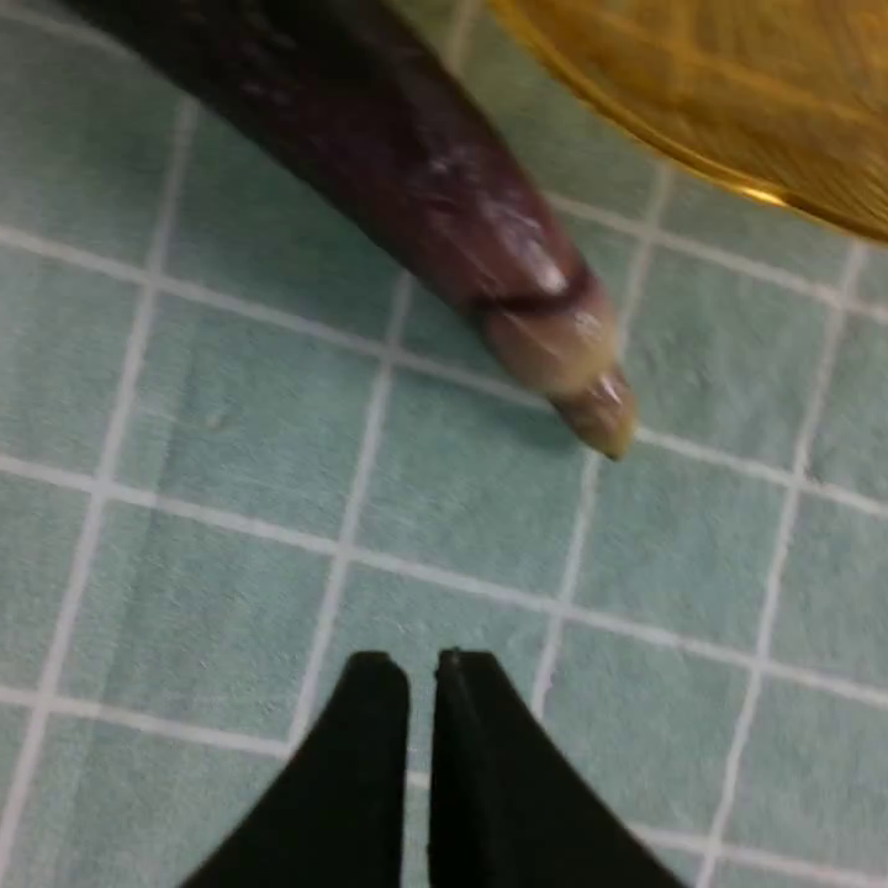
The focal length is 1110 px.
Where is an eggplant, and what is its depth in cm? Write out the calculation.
Position in the image: (317, 72)
Endpoints: (350, 217), (459, 88)
Size in the image = √((459 − 350)² + (217 − 88)²) = 169 px
True size ≈ 2.9 cm
Depth = focal length × true size ÷ size in the image = 1110 × 2.9 ÷ 169 = 19.0 cm
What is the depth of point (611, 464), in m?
0.23
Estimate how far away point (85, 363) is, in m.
0.20
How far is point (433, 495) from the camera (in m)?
0.22
